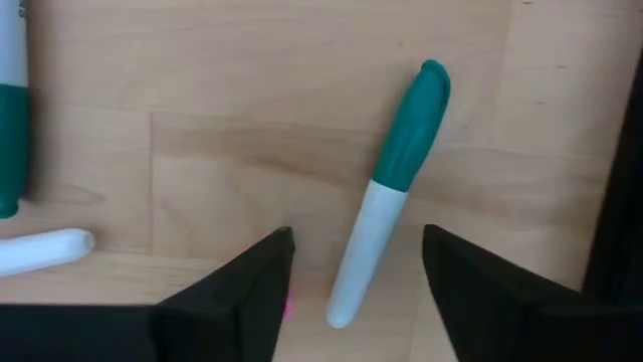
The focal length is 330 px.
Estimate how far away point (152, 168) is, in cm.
10.5
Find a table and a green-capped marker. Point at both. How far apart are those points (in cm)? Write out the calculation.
Table: pixel (201, 101), depth ≈ 10.2 cm
Green-capped marker: pixel (387, 191), depth ≈ 10.5 cm
Offset across the image ≈ 6.5 cm
Depth offset = 10.5 − 10.2 = 0.3 cm
Distance = √(offset across the image² + depth offset²) = √(6.5² + 0.3²) = 6.5 cm
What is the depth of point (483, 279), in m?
0.071
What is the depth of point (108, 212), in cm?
10.6
